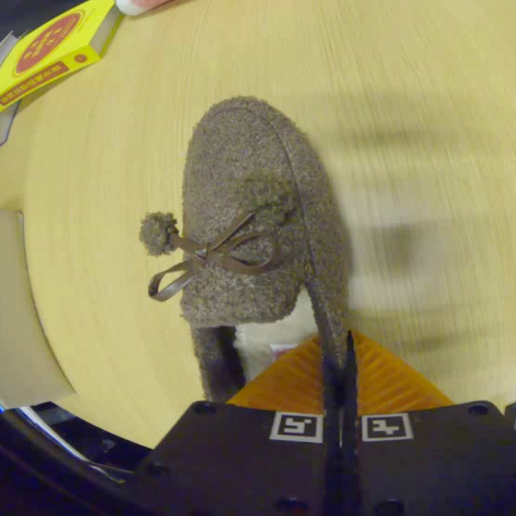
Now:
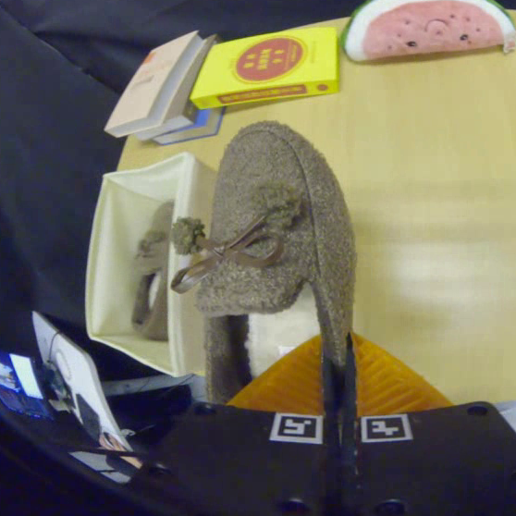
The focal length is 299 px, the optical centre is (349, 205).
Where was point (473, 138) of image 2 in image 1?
[242, 79]
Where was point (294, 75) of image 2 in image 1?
[56, 52]
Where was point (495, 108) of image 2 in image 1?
[295, 30]
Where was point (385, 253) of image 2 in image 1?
[108, 293]
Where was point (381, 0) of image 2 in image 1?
out of view
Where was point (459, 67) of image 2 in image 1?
out of view
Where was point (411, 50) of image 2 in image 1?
out of view
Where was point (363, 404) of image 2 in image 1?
on the gripper
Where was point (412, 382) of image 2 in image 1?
on the gripper
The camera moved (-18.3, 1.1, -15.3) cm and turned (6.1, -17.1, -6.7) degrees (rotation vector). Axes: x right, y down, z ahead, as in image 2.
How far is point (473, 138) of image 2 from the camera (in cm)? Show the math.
Match in image 1: (242, 79)
Lens distortion: too large to triangulate
Estimated depth: about 38.9 cm
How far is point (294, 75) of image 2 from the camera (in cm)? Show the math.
Match in image 1: (56, 52)
Lens distortion: too large to triangulate
Estimated depth: about 44.1 cm
